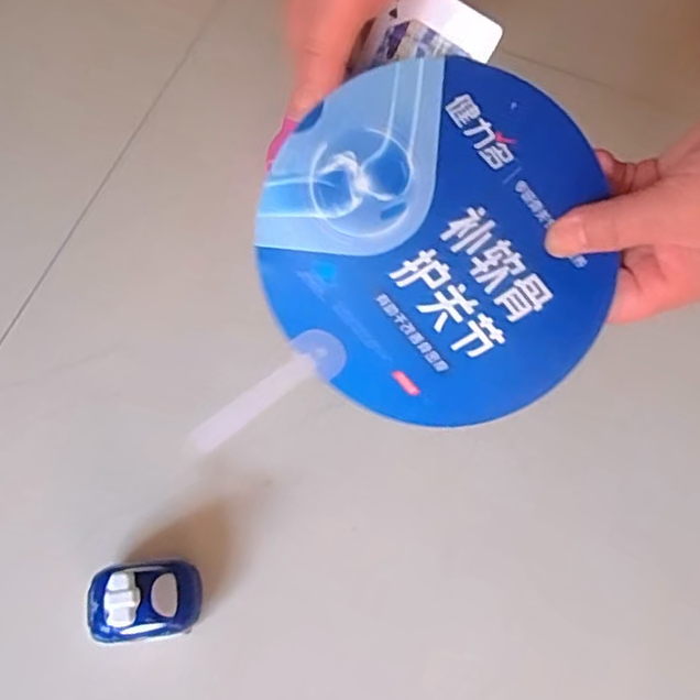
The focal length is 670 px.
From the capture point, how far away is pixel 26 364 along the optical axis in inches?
22.85

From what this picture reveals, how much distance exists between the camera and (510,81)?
0.301 meters

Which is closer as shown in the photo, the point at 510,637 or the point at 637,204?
the point at 637,204

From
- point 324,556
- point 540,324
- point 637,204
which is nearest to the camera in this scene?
point 637,204

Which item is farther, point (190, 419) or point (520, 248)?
point (190, 419)

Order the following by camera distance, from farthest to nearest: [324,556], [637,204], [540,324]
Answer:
[324,556] → [540,324] → [637,204]

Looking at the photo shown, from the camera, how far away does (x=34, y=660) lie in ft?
1.772

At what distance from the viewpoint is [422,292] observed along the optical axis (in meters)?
0.316

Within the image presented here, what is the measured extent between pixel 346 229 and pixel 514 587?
0.381 m

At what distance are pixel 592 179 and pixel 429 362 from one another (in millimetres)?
115

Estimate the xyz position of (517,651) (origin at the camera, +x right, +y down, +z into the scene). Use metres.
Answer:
(0.136, 0.244, 0.542)

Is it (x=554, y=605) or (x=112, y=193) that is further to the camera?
(x=112, y=193)

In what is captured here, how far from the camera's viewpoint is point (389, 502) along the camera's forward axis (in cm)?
55.3

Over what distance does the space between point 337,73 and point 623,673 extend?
1.770 feet

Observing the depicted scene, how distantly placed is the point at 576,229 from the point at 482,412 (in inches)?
3.87

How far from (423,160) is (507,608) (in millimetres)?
400

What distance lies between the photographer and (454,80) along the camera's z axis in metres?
0.297

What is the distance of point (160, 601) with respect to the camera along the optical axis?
1.548 feet

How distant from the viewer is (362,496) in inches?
21.72

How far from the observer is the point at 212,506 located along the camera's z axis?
21.17 inches

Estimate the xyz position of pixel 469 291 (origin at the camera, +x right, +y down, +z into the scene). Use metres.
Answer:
(0.056, -0.028, 0.315)

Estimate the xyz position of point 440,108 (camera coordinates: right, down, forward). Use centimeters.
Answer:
(4.0, -10.8, 29.8)

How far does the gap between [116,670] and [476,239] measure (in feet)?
1.465
